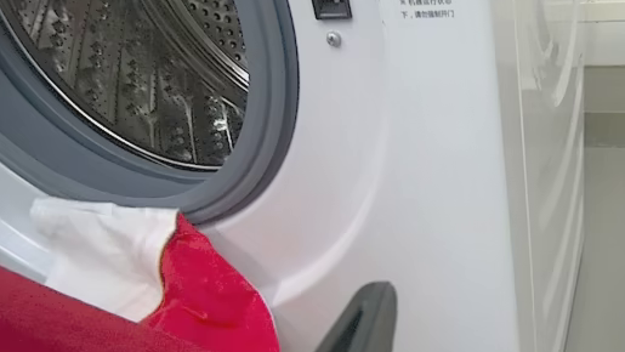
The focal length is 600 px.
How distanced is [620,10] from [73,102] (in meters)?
0.98

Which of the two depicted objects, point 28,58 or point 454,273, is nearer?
point 454,273

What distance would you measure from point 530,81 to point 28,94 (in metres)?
0.45

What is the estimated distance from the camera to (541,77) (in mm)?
444

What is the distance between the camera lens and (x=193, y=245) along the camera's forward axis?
0.50 meters

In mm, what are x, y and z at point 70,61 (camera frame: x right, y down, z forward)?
(-257, -122, 781)

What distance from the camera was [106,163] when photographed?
1.987 ft

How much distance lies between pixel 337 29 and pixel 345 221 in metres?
0.14

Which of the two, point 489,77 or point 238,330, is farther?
point 238,330

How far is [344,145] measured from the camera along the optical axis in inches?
16.57

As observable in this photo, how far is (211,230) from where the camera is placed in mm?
527

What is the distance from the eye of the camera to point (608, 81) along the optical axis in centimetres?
118.7

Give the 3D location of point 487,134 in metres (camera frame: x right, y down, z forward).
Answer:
(0.100, -0.026, 0.346)

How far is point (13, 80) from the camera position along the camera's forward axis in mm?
624

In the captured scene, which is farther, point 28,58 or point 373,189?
point 28,58

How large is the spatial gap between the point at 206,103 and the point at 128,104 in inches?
3.88

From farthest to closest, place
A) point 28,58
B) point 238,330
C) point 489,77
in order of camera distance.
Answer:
point 28,58, point 238,330, point 489,77

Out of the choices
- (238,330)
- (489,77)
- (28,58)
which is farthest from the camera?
(28,58)

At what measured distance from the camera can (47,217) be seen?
58.3 centimetres

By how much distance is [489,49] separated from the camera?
12.75 inches

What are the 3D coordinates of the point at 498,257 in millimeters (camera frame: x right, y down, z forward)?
(120, 54, 386)

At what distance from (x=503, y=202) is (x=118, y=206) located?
1.050ft

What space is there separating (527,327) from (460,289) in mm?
71
